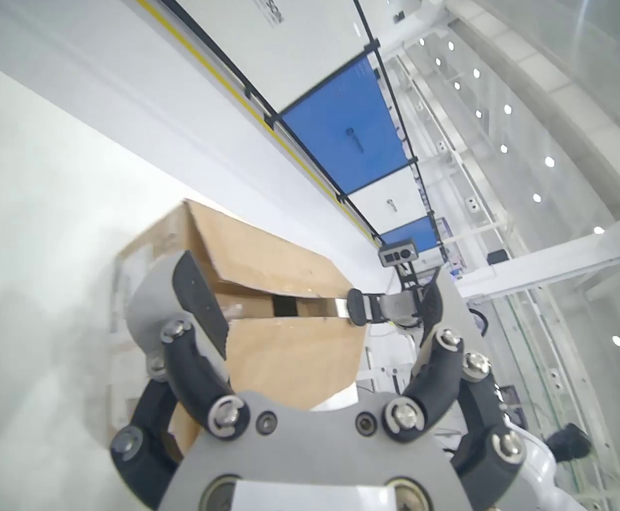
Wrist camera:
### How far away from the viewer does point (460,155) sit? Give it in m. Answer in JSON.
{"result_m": 5.63}

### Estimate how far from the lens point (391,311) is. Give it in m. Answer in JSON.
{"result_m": 0.37}

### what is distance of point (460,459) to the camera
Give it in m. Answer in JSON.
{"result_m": 0.06}

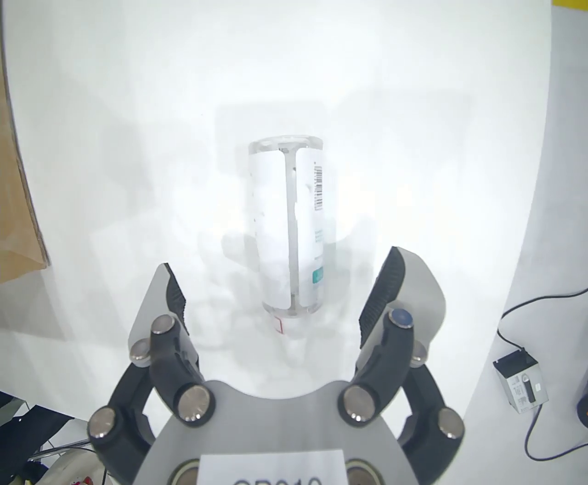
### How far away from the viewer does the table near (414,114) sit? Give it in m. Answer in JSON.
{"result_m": 0.12}

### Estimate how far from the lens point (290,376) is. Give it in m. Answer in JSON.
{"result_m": 0.19}

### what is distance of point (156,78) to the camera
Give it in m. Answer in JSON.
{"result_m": 0.14}

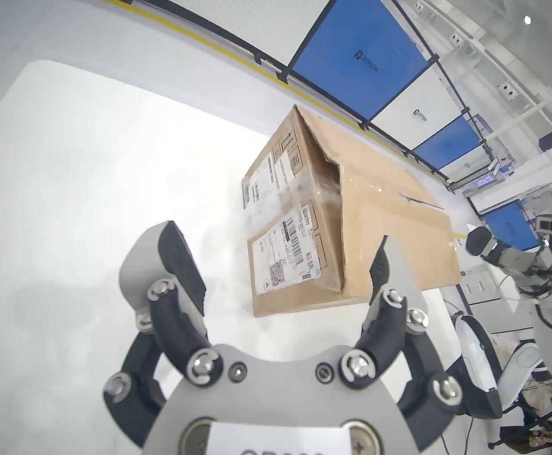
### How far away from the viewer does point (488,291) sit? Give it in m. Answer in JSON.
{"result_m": 2.28}

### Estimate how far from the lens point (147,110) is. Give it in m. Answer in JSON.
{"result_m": 0.33}

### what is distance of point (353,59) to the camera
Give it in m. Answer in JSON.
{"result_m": 2.21}

